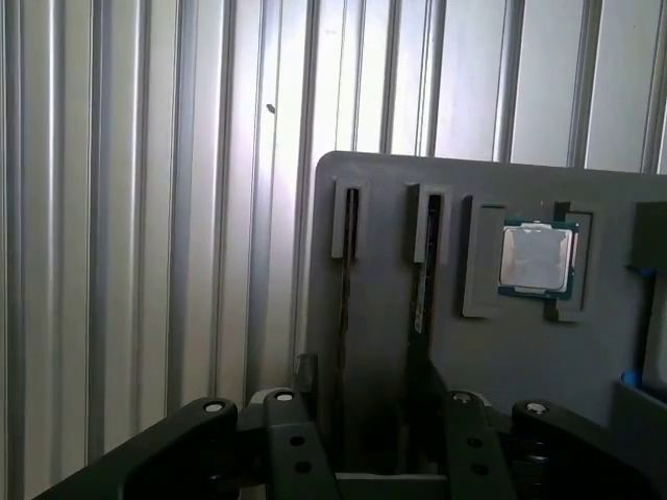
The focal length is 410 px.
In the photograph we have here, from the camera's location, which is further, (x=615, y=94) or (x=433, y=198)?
(x=615, y=94)

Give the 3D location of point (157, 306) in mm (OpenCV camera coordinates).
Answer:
(-89, 26, 207)

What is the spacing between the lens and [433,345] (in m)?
0.21

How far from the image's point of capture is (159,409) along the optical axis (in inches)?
8.34

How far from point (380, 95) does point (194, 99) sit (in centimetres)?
9.1

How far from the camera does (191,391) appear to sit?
0.21 meters

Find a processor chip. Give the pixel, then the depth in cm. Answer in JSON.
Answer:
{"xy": [537, 259], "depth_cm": 19.6}

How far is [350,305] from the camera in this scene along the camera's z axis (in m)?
0.20

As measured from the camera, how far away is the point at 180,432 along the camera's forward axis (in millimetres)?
92

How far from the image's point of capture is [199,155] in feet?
0.66

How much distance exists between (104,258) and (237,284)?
6.7 centimetres

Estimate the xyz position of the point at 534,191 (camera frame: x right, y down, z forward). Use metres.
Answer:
(0.098, -0.031, 0.201)

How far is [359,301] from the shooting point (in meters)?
0.20

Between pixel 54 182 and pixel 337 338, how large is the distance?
0.519 feet

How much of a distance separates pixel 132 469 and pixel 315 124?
0.542 ft

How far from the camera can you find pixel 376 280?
0.20m
